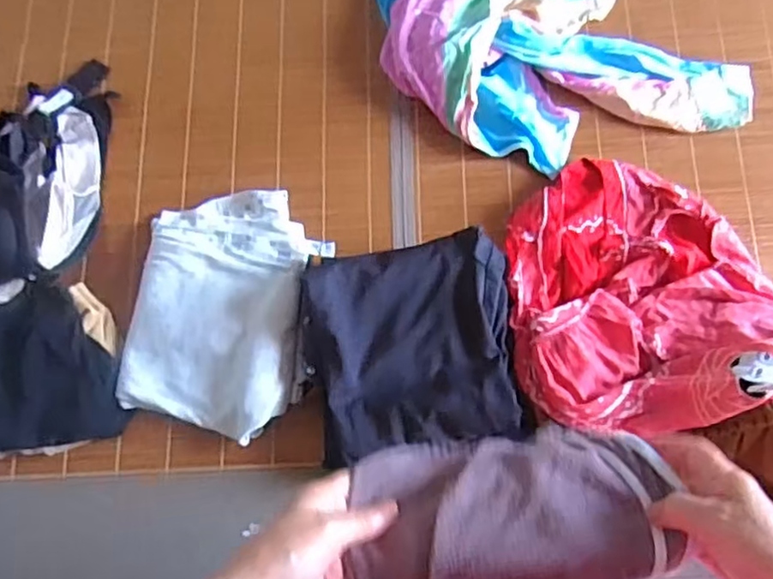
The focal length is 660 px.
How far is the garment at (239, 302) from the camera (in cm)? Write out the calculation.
Endpoints: (284, 189), (221, 436)
Real size ≈ 30.6 cm
Apparent size = sqrt((284 - 221)^2 + (436 - 189)^2) = 255 px
Distance = focal length * real size / apparent size = 660 * 30.6 / 255 = 79.2 cm
